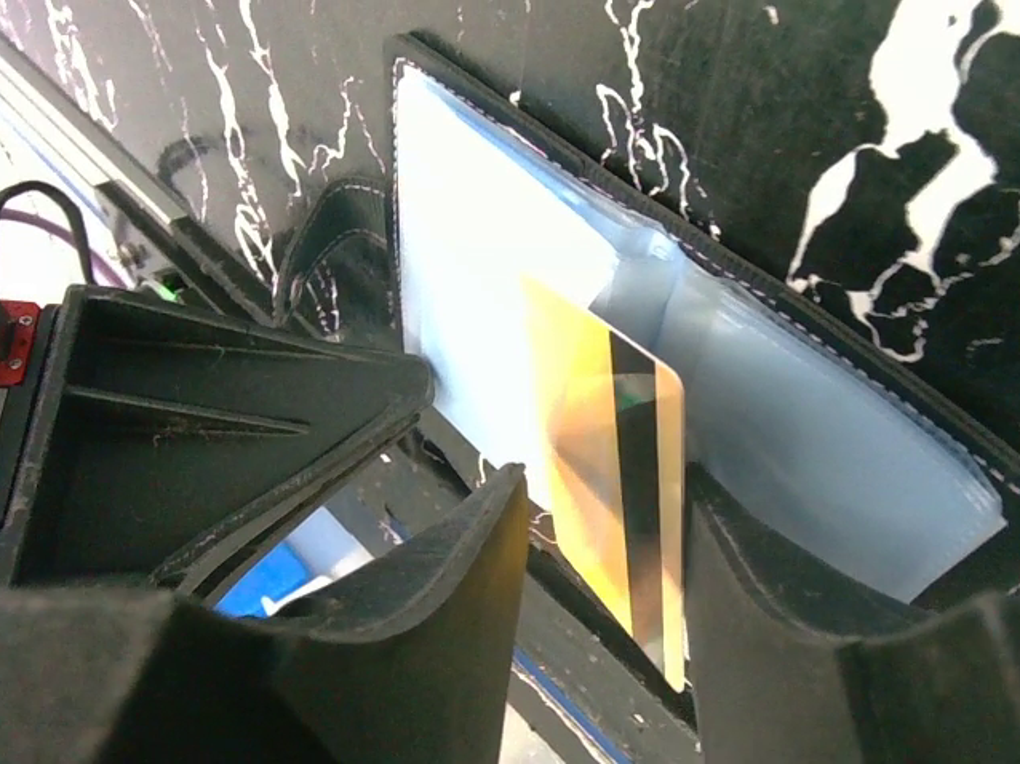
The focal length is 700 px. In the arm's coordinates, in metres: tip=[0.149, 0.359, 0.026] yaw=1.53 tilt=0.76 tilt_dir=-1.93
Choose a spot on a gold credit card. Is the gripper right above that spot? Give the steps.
Gold credit card: at (606, 389)
Where the gripper would land: (601, 476)
Gap right in the picture ≈ 0.003 m
Gap up in the picture ≈ 0.026 m
Picture right, in the arm's axes = (cos(yaw), sin(yaw)) = (cos(1.53), sin(1.53)) = (0.041, 0.999)
Picture up, in the arm's axes = (-sin(yaw), cos(yaw)) = (-0.999, 0.041)
Move = gap right × picture right + gap up × picture up = 0.003 × (0.041, 0.999) + 0.026 × (-0.999, 0.041) = (-0.026, 0.004) m
New position = tip + move = (0.149, 0.359) + (-0.026, 0.004) = (0.123, 0.363) m
Distance to move = √((-0.026)² + 0.004²) = 0.026 m
Lined up (within 0.02 m)? 0.026 ≥ 0.02, so no
